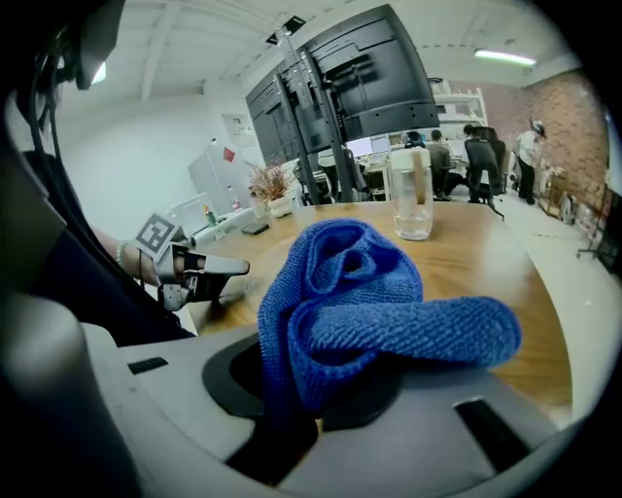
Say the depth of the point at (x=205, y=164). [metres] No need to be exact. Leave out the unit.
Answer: 1.27
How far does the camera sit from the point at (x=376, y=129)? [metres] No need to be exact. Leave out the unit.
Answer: 0.51
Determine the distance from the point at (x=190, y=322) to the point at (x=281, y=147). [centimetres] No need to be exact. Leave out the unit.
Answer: 108
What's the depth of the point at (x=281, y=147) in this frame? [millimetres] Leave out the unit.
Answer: 901
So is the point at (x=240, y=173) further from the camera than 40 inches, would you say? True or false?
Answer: True.
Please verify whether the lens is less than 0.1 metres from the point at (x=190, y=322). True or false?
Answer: False.
